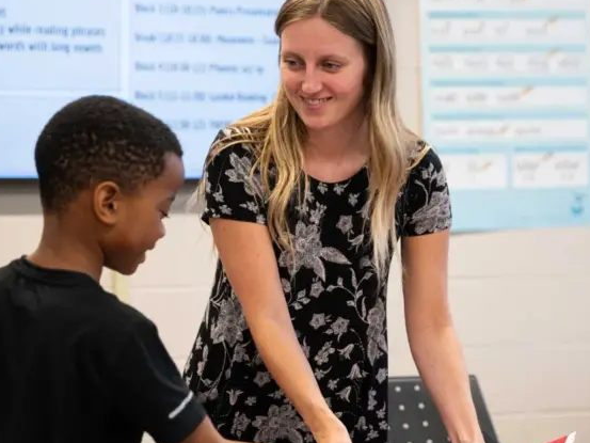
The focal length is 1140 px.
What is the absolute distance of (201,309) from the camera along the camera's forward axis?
12.0ft

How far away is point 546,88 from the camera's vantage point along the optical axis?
3882mm

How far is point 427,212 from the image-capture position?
1.95m

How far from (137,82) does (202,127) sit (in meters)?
0.24

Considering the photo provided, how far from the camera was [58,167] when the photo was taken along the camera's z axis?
1.25m

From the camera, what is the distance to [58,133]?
4.11ft

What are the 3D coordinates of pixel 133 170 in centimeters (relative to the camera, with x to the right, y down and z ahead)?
(-17, -6, 123)

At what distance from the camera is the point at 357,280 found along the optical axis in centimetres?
188

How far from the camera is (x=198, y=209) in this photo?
3.64 m

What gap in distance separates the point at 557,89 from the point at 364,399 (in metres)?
2.26

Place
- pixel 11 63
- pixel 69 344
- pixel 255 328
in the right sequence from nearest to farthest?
1. pixel 69 344
2. pixel 255 328
3. pixel 11 63

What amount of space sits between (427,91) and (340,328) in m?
2.05

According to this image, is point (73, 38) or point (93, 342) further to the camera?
point (73, 38)

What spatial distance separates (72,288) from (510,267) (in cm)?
287

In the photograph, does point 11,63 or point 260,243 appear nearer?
point 260,243

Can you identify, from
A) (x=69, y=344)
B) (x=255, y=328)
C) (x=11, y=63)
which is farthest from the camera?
(x=11, y=63)

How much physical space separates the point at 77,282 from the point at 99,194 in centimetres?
10

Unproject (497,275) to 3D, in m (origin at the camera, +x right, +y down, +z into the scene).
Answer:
(0.69, 0.19, 3.88)

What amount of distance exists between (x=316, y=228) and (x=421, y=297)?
0.23 meters

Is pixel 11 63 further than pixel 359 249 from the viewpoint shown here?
Yes

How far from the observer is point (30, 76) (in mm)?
3438

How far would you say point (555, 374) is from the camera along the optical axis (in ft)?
12.9

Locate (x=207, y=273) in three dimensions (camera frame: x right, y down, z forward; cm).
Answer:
(-28, 17, 366)
